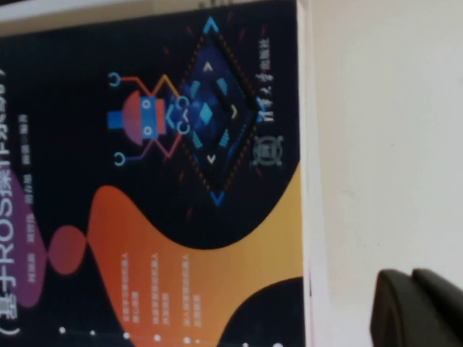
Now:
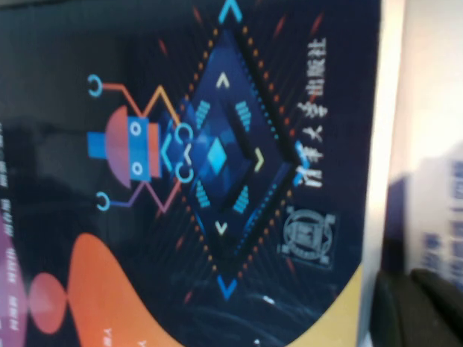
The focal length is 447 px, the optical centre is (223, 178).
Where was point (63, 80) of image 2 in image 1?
out of view
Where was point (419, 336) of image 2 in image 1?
on the gripper
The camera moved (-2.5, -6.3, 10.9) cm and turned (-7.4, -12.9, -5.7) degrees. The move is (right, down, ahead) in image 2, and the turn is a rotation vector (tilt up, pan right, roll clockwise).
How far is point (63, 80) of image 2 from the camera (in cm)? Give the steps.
In image 1: out of view, so can't triangulate
Estimated depth ≈ 15.5 cm
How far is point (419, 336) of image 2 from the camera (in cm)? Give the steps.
In image 1: it moves with the camera, so can't triangulate
Estimated depth ≈ 8.2 cm
